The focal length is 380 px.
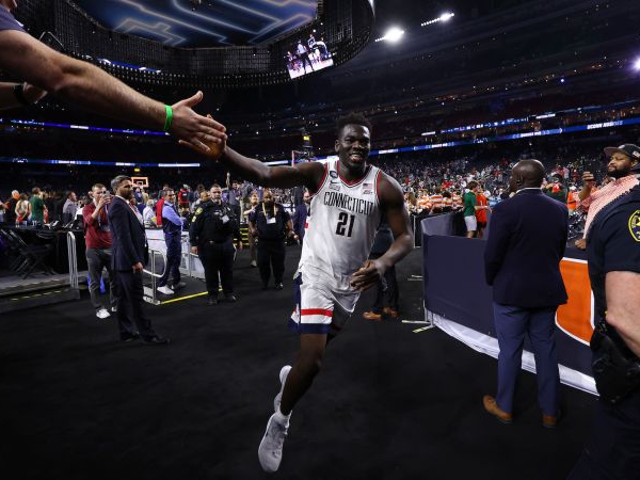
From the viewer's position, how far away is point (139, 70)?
18.4 m

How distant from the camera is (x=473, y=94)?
34.7 metres

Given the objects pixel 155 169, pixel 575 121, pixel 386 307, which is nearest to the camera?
pixel 386 307

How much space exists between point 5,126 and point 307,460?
134 feet

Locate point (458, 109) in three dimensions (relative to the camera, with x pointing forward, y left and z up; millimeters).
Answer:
(37225, -13601, 12869)

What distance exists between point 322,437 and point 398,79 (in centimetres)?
4202

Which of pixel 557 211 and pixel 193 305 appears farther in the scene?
pixel 193 305

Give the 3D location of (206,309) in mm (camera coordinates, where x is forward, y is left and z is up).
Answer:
(7294, 2195, -1349)

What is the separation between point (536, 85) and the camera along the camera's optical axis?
32877 millimetres

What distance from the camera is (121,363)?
15.9 ft

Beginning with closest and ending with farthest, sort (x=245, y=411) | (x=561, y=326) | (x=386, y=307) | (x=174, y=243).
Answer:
(x=245, y=411), (x=561, y=326), (x=386, y=307), (x=174, y=243)

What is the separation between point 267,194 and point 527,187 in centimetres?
591

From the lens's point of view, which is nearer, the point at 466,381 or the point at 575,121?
the point at 466,381

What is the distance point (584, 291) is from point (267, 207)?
607 centimetres

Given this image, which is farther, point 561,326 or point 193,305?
point 193,305

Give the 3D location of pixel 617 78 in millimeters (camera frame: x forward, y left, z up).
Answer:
(29682, -23262, 12660)

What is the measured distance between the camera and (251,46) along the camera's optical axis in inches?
702

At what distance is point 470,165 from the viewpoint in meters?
37.0

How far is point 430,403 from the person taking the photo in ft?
12.3

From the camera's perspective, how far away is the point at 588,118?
30.9 m

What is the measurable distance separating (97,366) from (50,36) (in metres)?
3.80

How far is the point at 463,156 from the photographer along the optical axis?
128ft

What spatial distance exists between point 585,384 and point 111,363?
219 inches
